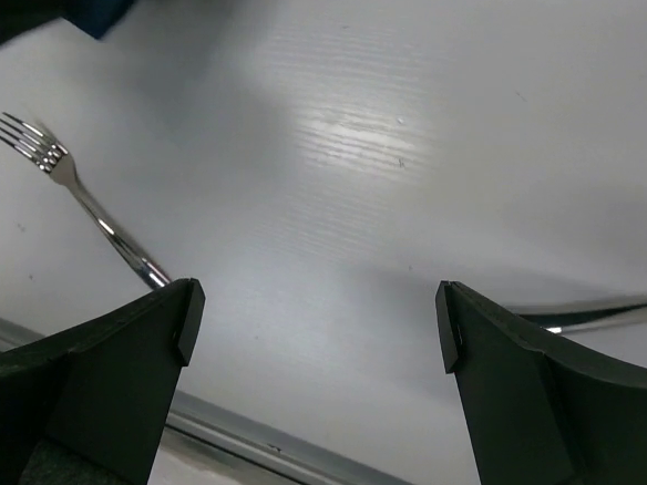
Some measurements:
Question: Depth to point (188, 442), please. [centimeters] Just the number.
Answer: 32.7

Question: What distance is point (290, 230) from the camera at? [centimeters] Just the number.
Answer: 27.8

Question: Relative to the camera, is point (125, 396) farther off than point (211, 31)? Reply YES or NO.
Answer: NO

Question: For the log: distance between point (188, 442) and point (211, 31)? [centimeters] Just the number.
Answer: 29.0

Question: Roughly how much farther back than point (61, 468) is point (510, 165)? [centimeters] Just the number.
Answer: 15.1

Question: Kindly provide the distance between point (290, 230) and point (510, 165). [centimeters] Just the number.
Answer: 13.5

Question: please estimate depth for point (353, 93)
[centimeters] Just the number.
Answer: 25.3

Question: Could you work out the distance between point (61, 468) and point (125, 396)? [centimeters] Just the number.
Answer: 2.4

